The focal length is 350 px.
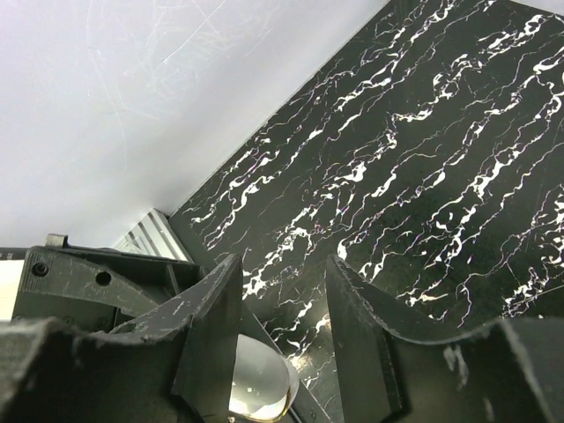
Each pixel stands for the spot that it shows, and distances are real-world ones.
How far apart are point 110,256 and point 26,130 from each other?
43.6 cm

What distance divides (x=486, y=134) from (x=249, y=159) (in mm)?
417

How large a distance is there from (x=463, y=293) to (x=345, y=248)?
0.18 metres

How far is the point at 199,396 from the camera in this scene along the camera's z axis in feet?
0.26

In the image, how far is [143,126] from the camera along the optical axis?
2.005ft

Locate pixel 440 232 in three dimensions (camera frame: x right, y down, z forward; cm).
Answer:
(22.6, 2.5, 50.3)

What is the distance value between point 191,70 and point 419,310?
1.753ft

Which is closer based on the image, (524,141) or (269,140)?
(524,141)

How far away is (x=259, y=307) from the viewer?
0.57 meters

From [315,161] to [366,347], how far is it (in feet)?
1.87

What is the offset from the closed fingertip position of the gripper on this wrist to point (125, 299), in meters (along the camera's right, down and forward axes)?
(-0.083, 0.025, 0.032)

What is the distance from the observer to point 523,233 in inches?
18.12

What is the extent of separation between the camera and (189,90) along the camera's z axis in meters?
0.62

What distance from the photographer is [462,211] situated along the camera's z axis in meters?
0.50

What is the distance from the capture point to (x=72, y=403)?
39 mm

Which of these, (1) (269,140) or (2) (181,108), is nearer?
(2) (181,108)

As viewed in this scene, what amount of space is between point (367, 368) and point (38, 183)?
655 millimetres

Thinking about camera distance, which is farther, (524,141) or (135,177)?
(135,177)

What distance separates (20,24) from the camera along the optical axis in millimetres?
430

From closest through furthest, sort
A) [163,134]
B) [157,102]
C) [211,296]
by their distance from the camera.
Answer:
[211,296]
[157,102]
[163,134]

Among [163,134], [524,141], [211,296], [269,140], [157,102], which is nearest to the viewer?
[211,296]

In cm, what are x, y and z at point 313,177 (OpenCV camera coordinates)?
(5.0, -6.8, 62.1)

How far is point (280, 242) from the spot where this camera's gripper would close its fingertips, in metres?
0.45

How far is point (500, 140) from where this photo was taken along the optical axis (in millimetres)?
519

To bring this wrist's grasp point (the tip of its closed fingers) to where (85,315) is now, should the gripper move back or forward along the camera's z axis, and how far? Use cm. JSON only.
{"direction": "forward", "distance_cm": 5.1}

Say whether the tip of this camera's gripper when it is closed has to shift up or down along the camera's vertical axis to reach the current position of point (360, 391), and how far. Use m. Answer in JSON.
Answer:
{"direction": "down", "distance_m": 0.024}

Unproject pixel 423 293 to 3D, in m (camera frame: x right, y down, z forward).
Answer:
(0.193, 0.109, 0.481)
